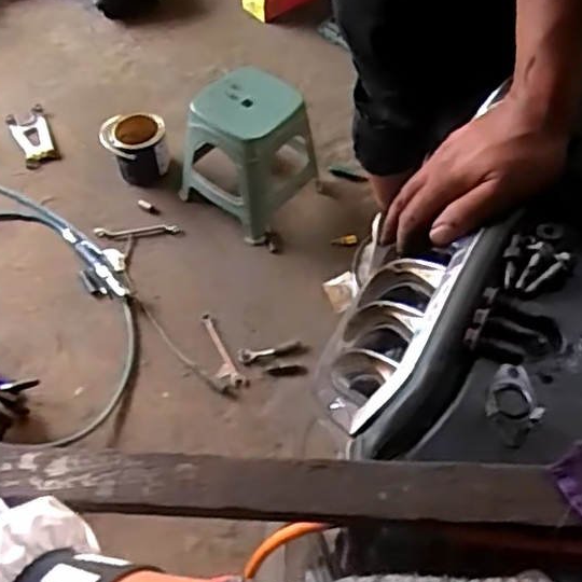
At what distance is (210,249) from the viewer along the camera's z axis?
6.101 feet

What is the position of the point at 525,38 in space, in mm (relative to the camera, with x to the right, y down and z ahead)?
(172, -186, 514)

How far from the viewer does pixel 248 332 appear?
1723 mm

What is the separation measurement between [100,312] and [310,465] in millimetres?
1429

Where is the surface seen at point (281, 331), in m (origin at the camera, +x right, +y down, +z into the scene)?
(-0.022, 0.094, 1.713)

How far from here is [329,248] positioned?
1.865 m

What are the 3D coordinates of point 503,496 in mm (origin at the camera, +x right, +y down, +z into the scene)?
(116, 111, 404)

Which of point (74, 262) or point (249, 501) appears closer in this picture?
point (249, 501)

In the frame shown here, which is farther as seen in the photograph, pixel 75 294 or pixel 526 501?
pixel 75 294

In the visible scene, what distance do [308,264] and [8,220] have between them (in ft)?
2.684

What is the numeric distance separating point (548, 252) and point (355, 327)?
17.3cm

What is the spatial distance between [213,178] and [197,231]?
170 mm

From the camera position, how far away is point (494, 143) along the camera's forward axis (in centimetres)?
52.8

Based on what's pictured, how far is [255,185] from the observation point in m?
1.751

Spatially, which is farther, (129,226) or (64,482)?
(129,226)

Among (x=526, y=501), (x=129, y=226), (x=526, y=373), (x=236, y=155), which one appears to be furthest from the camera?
(x=129, y=226)

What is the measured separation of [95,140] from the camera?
2.017 meters

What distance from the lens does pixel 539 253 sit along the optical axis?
500 mm

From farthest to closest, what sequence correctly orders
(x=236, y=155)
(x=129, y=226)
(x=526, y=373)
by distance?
(x=129, y=226) → (x=236, y=155) → (x=526, y=373)

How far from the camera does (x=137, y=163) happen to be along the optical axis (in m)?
1.952

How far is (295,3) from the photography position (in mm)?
2447

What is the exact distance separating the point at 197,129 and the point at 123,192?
1.041 ft

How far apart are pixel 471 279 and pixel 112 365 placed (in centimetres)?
133.2
